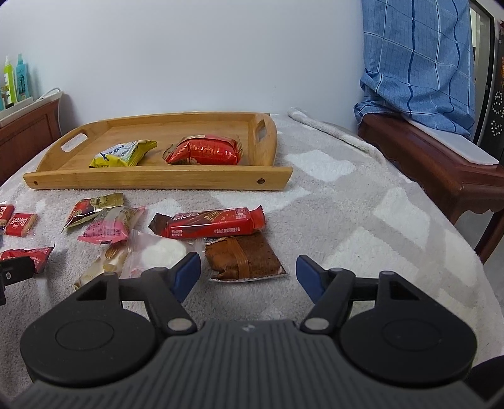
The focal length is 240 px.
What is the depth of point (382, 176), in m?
0.307
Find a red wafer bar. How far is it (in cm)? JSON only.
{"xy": [211, 223], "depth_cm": 18.1}
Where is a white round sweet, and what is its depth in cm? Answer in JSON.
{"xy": [160, 252], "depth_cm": 16.0}
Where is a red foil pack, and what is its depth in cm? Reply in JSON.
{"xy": [205, 150], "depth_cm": 24.7}
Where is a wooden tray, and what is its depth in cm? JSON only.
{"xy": [158, 180], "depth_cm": 23.8}
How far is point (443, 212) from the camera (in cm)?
29.1
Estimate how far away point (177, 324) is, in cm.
5.6
